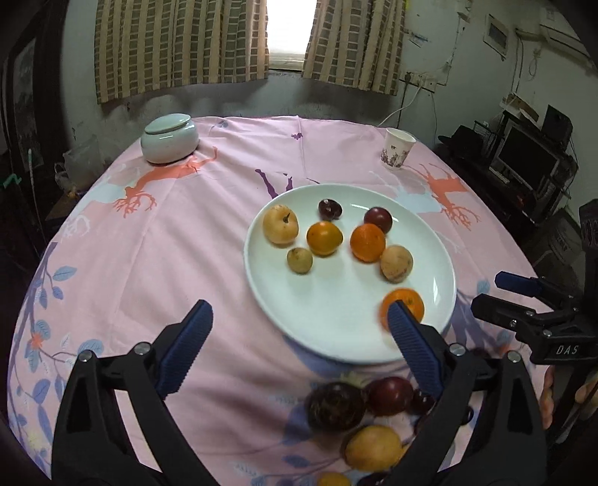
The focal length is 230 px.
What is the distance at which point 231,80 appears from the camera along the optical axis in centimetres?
79.6

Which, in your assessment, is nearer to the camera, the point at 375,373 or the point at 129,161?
the point at 375,373

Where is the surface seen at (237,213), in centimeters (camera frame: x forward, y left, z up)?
(31.3, 8.7, 3.4)

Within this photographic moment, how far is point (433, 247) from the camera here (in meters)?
0.277

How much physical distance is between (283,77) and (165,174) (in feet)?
2.748

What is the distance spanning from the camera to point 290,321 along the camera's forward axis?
0.200 meters

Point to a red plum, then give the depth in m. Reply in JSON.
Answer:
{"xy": [391, 396], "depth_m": 0.138}

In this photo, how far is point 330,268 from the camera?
0.860 ft

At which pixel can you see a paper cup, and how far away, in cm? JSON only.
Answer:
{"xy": [398, 148], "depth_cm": 43.3}

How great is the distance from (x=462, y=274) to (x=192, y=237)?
38.4 centimetres

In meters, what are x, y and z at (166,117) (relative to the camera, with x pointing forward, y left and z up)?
(0.392, 0.290, 0.261)

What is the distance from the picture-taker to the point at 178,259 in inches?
9.83

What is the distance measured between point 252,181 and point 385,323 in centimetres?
30.1

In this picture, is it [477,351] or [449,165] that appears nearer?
[477,351]

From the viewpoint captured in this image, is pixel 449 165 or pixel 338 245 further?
pixel 449 165

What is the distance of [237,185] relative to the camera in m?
0.368

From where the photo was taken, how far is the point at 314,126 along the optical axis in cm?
59.8

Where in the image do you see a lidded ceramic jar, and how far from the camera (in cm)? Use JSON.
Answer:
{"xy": [170, 138], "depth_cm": 38.3}

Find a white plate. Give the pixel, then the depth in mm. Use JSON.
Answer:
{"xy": [336, 337], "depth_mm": 202}

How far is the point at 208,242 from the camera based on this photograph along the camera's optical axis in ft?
0.902

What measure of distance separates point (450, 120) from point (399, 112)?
393 mm
